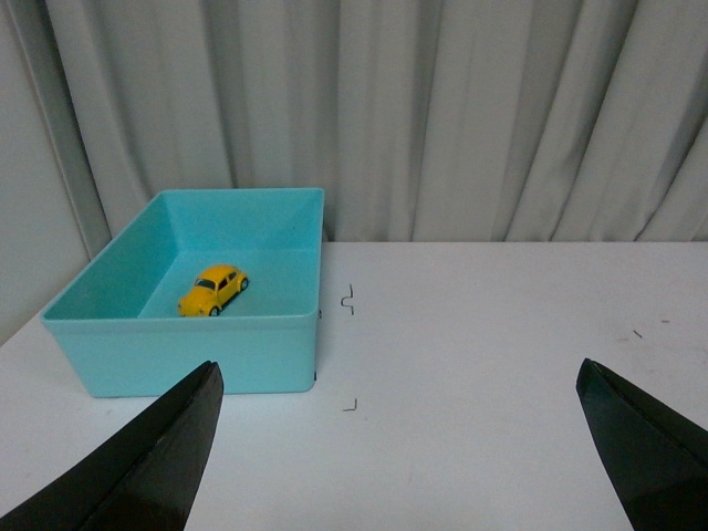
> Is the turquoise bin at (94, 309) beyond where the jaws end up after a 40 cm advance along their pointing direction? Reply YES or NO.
NO
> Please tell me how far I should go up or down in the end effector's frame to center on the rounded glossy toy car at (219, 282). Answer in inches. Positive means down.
8
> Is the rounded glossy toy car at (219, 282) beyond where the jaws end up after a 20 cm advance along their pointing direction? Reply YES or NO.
YES
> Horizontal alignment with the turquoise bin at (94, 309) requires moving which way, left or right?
left
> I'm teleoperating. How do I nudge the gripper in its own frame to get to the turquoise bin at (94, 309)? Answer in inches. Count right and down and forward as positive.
-10, 7, 11
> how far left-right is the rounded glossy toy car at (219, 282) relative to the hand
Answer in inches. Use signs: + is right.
-6
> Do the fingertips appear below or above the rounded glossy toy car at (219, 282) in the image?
below
